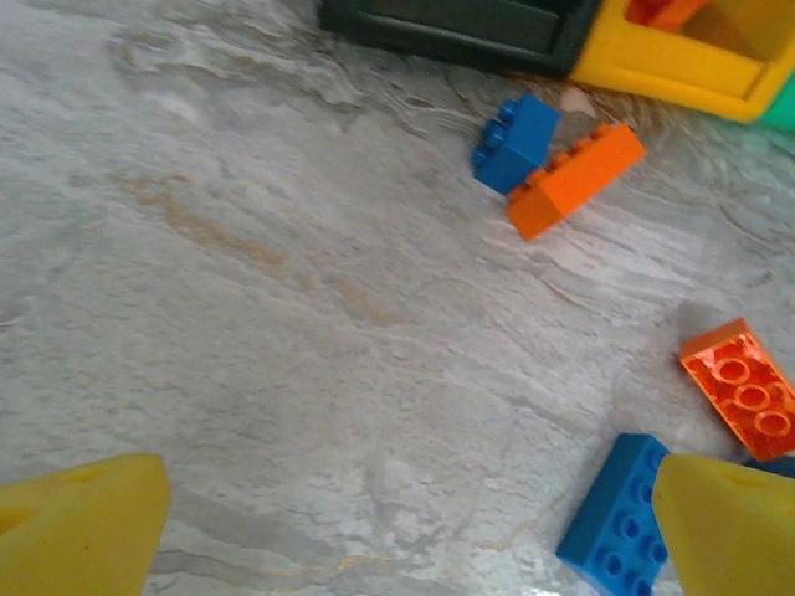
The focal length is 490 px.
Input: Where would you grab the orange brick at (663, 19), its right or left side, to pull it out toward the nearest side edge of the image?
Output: Right
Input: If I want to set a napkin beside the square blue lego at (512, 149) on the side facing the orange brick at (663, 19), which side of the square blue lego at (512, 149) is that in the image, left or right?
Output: Right
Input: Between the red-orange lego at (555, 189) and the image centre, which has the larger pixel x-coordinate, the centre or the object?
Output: The object
